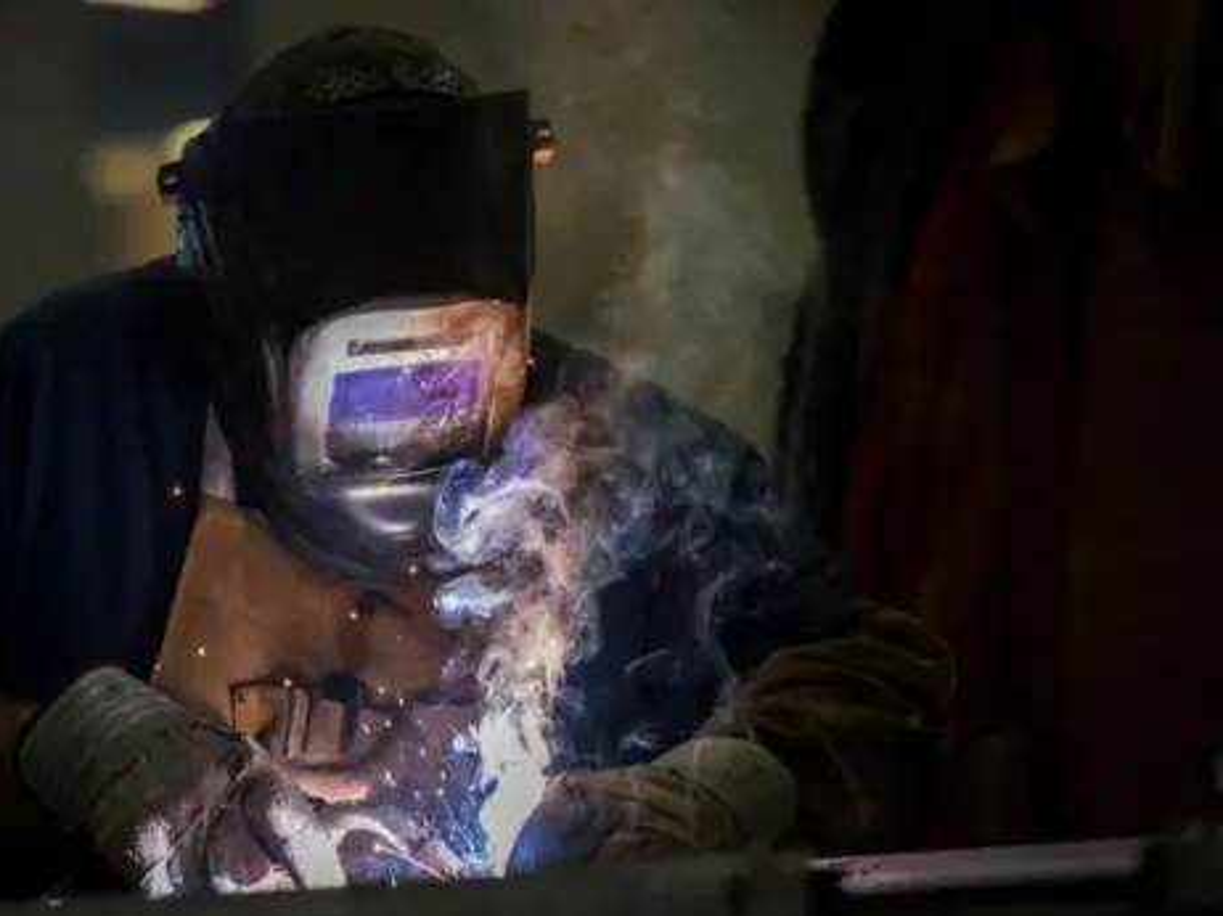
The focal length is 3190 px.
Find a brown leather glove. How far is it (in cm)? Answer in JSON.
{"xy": [776, 758], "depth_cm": 195.9}
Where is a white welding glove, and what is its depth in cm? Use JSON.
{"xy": [173, 792], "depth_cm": 186.7}
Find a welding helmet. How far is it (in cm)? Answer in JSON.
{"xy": [361, 284], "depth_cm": 186.9}
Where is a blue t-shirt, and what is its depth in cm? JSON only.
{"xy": [115, 514], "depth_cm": 188.0}
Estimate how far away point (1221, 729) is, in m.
2.054
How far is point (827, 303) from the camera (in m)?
1.992
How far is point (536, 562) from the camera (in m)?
1.941
